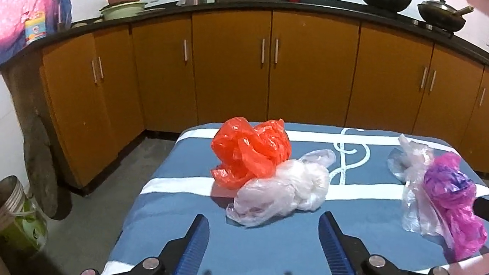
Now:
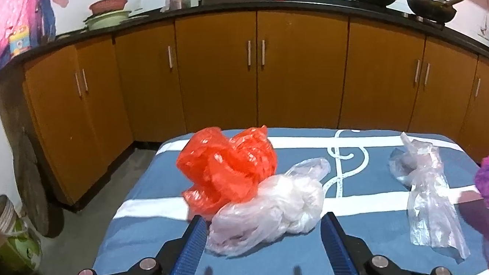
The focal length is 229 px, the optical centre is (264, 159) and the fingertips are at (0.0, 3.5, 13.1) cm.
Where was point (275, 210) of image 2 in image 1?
[289, 187]
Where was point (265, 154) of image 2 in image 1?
[282, 143]
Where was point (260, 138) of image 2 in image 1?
[278, 129]
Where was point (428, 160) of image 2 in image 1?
[422, 161]
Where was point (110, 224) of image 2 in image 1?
[137, 198]
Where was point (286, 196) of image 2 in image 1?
[299, 176]
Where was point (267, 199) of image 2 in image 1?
[283, 178]
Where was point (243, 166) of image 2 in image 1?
[264, 150]
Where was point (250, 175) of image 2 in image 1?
[270, 157]
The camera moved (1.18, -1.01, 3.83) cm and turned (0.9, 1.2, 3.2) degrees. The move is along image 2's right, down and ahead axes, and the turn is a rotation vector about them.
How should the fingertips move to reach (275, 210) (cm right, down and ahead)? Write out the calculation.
Same point in image 1: (289, 187)
Lens distortion: small
With the camera's turn undone = (289, 187) rotated by (-0.9, -1.2, -3.2) degrees = (286, 189)
Shift in y = 189 − 210 = -21 px
Pixels from centre = 189 − 159 = 30 px
Depth = (focal length × move down − pixels from centre × move ahead) ÷ shift = (229 × (-1.01) − 30 × 3.83) ÷ (-21) = (-231.29 − 114.9) ÷ (-21) = -346.19 ÷ (-21) = 16.5 cm
Right of the camera = (x − centre x) × depth ÷ focal length = (275 − 264) × 16.5 ÷ 229 = 0.8 cm
Down from the camera = (y − centre y) × depth ÷ focal length = (210 − 159) × 16.5 ÷ 229 = 3.7 cm
From the fingertips = (right, down, depth) − fingertips = (0.8, 3.7, 16.5) − (0.0, 3.5, 13.1) = (0.8, 0.2, 3.4) cm
If I closed now, would that point be between the fingertips? no
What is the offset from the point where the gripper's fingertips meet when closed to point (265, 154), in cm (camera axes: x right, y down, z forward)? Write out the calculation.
Same point in image 1: (282, 143)
Lens distortion: small
With the camera's turn undone = (282, 143) rotated by (-0.9, -1.2, -3.2) degrees = (276, 146)
Shift in x = 276 − 265 = 11 px
Pixels from centre = 276 − 264 = 12 px
Depth = (focal length × move right − pixels from centre × move ahead) ÷ shift = (229 × 1.18 − 12 × 3.83) ÷ 11 = (270.22 − 45.96) ÷ 11 = 224.26 ÷ 11 = 20.4 cm
Right of the camera = (x − centre x) × depth ÷ focal length = (265 − 264) × 20.4 ÷ 229 = 0.1 cm
Down from the camera = (y − centre y) × depth ÷ focal length = (154 − 159) × 20.4 ÷ 229 = -0.4 cm
From the fingertips = (right, down, depth) − fingertips = (0.1, -0.4, 20.4) − (0.0, 3.5, 13.1) = (0.1, -3.9, 7.3) cm
If I closed now, would that point be between the fingertips? no
